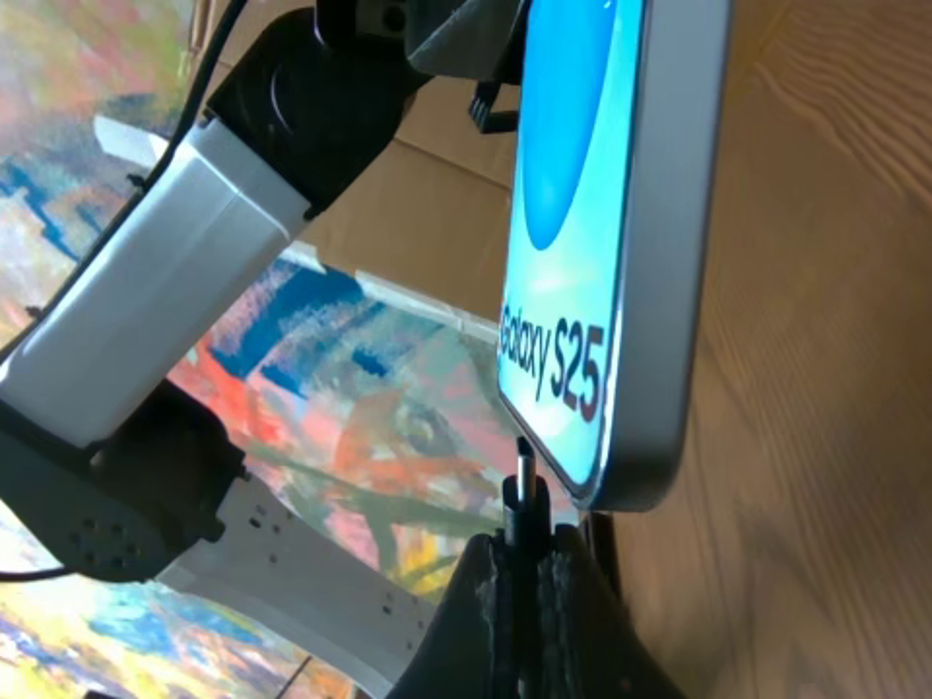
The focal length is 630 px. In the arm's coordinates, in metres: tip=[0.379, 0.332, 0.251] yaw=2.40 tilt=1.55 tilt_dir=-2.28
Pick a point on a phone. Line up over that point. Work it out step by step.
Phone: pixel (624, 57)
Spot straight below the gripper: right of the picture
Error right in the picture ≈ 0.068 m, ignoring height (the point only appears left of the landing spot because of the viewpoint)
Error up in the picture ≈ -0.012 m
Picture right, in the arm's axes = (cos(yaw), sin(yaw)) = (cos(2.40), sin(2.40)) = (-0.737, 0.675)
Picture up, in the arm's axes = (-sin(yaw), cos(yaw)) = (-0.675, -0.737)
Move = error right · picture right + error up · picture up = 0.068 · (-0.737, 0.675) + (-0.012) · (-0.675, -0.737) = (-0.042, 0.055) m
Target = tip + move = (0.379, 0.332) + (-0.042, 0.055) = (0.337, 0.387) m
Distance to move = √((-0.042)² + 0.055²) = 0.069 m
Lined up to begin with (within 0.02 m)? 0.069 ≥ 0.02, so no
